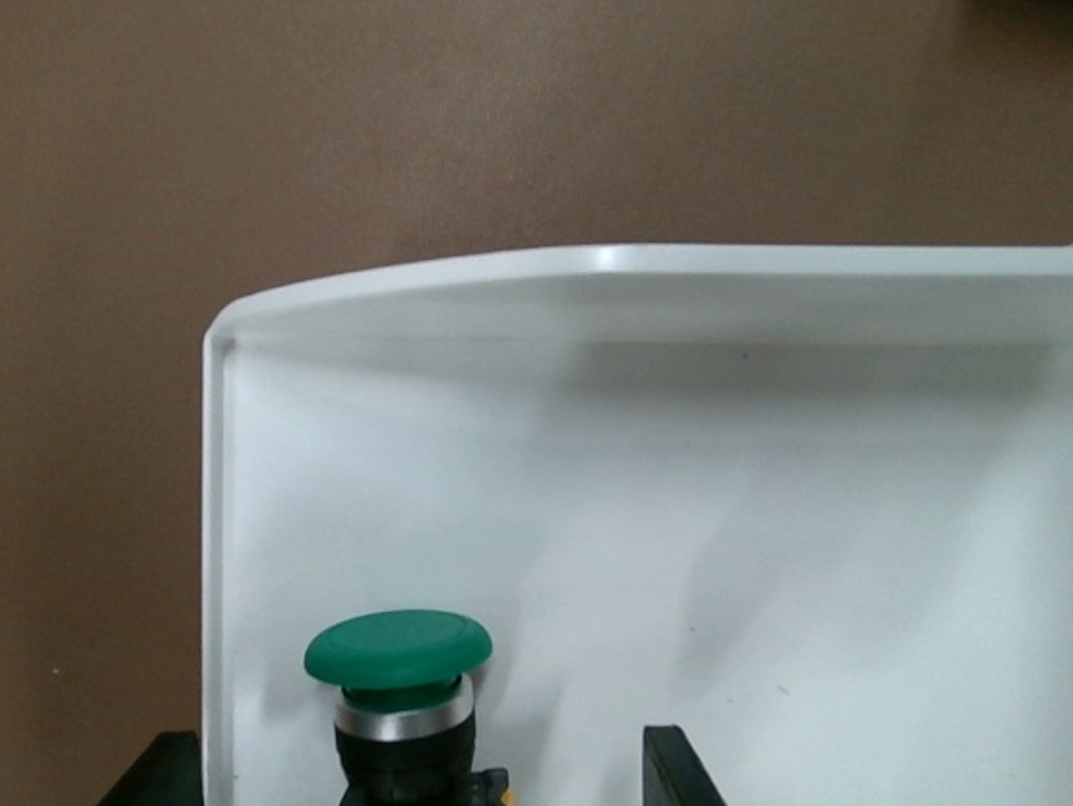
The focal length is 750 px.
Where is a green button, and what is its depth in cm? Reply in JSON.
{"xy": [404, 649], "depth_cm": 14.6}
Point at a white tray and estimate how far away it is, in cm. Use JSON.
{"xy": [749, 496], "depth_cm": 17.4}
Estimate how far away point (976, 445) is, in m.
0.17
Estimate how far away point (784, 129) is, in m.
0.25
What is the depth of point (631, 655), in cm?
17.6
